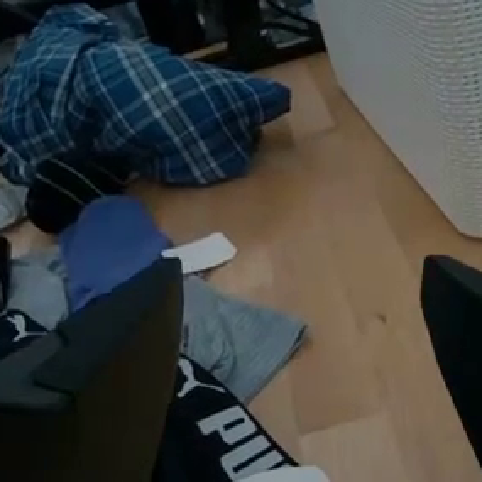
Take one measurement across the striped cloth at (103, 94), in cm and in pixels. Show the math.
True size ≈ 30.3 cm
Edge pixels: (0, 94), (290, 94)
Size in the image = 290 - 0 = 290 px
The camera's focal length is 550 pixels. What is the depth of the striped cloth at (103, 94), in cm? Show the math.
Depth = focal length × true size / size in the image = 550 × 30.3 / 290 = 57.5 cm
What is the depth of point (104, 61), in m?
0.536
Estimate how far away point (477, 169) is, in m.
0.307
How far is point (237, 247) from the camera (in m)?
0.416
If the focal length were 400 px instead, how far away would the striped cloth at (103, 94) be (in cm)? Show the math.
Depth = focal length × true size / size in the image = 400 × 30.3 / 290 = 41.8 cm
